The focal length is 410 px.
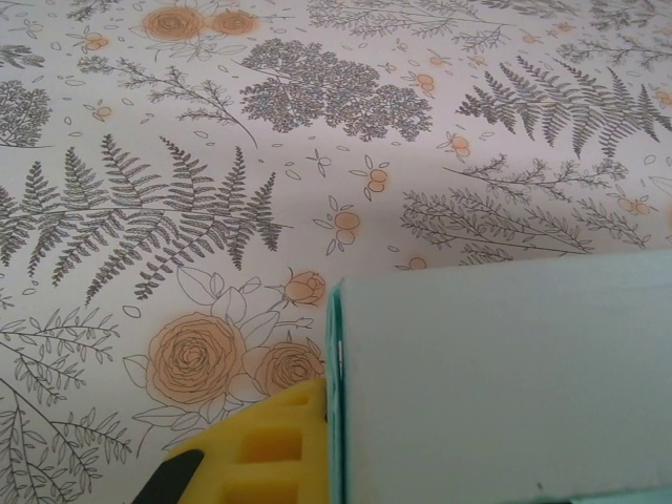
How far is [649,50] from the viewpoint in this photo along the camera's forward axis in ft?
1.085

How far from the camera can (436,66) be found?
0.290 m

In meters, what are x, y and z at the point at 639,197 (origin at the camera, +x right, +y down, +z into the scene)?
(0.184, -0.034, 0.248)

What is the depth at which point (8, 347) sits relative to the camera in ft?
0.551

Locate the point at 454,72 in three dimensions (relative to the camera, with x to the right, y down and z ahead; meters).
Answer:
(0.081, -0.128, 0.289)

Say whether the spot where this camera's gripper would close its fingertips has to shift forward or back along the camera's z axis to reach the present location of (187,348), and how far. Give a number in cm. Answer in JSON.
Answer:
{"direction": "forward", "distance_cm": 8.2}

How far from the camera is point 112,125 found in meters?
0.232

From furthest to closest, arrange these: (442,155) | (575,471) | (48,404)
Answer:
(442,155)
(48,404)
(575,471)

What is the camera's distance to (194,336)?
17.8 centimetres

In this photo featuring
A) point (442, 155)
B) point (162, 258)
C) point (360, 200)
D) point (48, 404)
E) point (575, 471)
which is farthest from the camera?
point (442, 155)

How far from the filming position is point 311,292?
0.638 feet

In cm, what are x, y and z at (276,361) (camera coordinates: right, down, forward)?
(-2.7, 4.7, 17.7)

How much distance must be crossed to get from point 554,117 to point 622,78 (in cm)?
8.5

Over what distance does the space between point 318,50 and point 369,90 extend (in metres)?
0.051

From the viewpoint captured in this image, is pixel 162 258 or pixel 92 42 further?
pixel 92 42

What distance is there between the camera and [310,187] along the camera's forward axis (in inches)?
8.87

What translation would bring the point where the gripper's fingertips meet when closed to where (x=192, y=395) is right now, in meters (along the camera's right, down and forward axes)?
(-0.062, 0.024, 0.073)

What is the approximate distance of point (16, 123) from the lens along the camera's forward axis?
22.6cm

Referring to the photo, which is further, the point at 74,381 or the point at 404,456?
the point at 74,381

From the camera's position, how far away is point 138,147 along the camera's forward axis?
22.6cm

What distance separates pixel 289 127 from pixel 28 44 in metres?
0.177

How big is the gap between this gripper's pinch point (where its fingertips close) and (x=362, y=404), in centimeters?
4.1

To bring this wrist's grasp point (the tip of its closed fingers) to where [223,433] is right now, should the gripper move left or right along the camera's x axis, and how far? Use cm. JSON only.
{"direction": "left", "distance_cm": 2.2}

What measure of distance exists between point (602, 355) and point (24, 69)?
0.322 meters

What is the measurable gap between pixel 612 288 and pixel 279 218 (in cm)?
16.6

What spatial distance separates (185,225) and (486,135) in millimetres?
190
